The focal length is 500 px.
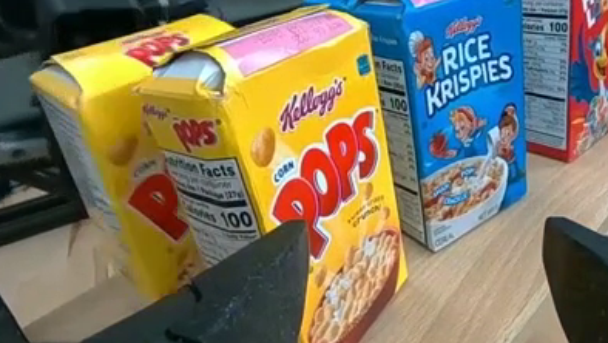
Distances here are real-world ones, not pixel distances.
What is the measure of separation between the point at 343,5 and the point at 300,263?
0.613ft

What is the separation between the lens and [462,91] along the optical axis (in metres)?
0.248

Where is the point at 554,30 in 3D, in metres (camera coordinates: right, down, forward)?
(0.158, -0.089, 0.293)

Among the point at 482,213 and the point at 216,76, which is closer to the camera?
the point at 216,76

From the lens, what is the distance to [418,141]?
24.3 cm

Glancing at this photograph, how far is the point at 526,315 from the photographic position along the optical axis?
0.220m

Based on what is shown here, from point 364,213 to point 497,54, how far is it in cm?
11.6

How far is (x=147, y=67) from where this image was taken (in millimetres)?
201

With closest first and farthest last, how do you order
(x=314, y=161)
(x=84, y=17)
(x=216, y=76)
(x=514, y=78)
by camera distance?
(x=216, y=76) → (x=314, y=161) → (x=514, y=78) → (x=84, y=17)

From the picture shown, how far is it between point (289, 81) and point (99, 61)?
2.93 inches

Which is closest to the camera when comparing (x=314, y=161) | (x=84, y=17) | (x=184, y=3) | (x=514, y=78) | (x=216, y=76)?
(x=216, y=76)

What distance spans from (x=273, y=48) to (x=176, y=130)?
0.136 ft

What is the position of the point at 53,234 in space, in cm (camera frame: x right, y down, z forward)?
(-30.6, 7.6, 68.3)

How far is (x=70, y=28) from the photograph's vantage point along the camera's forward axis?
0.302m

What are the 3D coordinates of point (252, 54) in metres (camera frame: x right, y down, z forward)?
(-0.016, -0.038, 0.166)

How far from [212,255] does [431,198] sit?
4.66 inches

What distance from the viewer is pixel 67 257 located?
2.040 ft

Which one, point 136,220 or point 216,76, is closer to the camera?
point 216,76

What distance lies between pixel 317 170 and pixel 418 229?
0.107 m

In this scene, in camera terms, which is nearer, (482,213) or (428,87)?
(428,87)

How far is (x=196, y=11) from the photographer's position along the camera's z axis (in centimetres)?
113.7

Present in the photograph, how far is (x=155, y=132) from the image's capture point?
180 mm

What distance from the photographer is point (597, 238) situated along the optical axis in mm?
85
